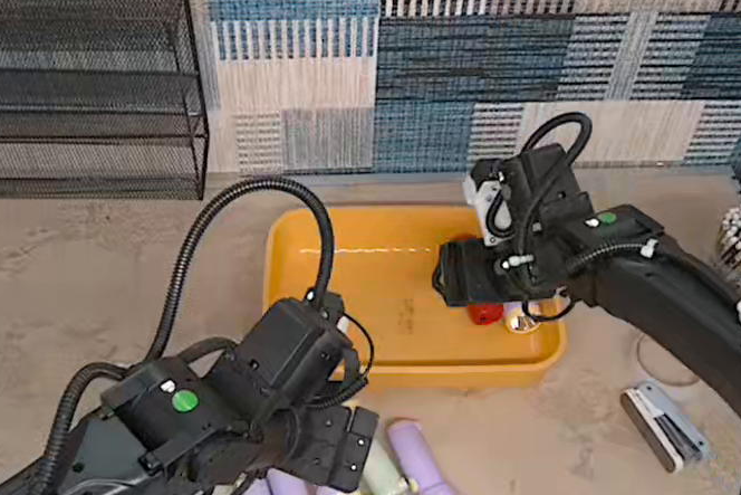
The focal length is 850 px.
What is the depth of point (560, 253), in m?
0.68
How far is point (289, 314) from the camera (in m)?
0.57
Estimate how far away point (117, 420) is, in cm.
50.6
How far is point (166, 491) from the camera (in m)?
0.51
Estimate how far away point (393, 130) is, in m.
1.21
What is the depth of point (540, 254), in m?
0.71
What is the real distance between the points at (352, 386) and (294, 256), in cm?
51.4
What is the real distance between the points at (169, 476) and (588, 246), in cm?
36.8
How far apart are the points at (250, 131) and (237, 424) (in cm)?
73.5
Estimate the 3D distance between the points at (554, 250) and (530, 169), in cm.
9.2
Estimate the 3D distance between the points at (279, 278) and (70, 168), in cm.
38.3
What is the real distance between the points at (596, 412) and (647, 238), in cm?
40.3
